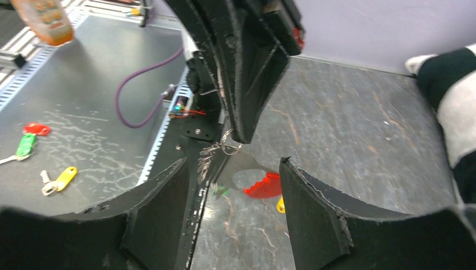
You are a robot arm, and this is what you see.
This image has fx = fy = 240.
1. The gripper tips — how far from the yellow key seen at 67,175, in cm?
about 42.7 centimeters
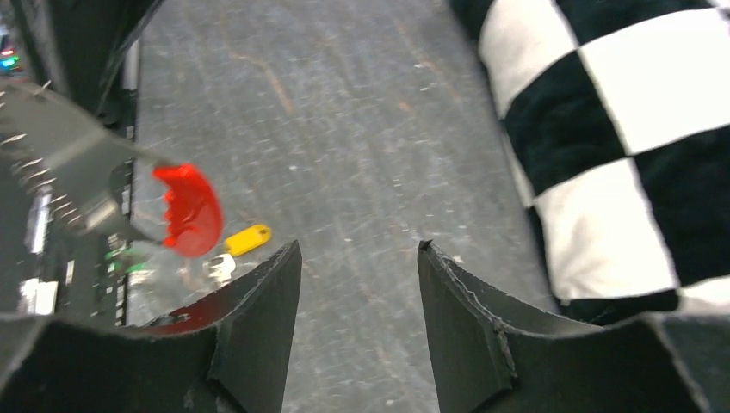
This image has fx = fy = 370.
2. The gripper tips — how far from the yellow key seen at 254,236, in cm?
about 25.4 centimeters
